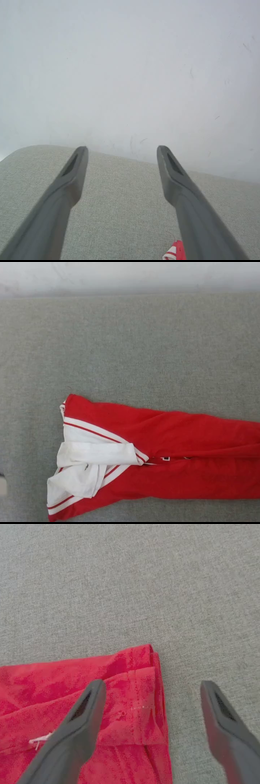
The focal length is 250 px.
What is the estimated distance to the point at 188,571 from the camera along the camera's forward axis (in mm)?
199

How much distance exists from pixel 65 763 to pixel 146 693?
0.080 meters

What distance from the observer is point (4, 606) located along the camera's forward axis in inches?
9.07

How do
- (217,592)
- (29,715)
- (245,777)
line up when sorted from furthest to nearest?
(217,592) > (29,715) > (245,777)

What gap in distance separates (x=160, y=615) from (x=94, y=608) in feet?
0.178

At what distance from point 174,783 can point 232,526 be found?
208 millimetres

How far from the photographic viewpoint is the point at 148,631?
18.4cm

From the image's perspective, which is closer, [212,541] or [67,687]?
[67,687]

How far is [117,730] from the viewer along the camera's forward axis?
0.471 feet

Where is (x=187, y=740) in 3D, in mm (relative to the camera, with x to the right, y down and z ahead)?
(36, 54, 152)

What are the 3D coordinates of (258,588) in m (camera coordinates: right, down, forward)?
(0.095, -0.048, 0.177)

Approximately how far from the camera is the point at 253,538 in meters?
0.199

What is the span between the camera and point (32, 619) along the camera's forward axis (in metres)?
0.215

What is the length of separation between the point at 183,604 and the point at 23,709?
0.130 metres

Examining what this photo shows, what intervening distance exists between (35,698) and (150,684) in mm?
77

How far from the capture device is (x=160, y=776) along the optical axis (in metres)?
0.145

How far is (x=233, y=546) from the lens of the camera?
19.9 centimetres

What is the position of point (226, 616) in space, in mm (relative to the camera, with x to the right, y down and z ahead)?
(69, -27, 174)

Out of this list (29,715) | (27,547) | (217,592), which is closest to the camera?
(29,715)

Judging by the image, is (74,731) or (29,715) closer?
(74,731)

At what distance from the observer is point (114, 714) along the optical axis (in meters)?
0.149

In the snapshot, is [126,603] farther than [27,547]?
No

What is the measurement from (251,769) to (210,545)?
0.189m
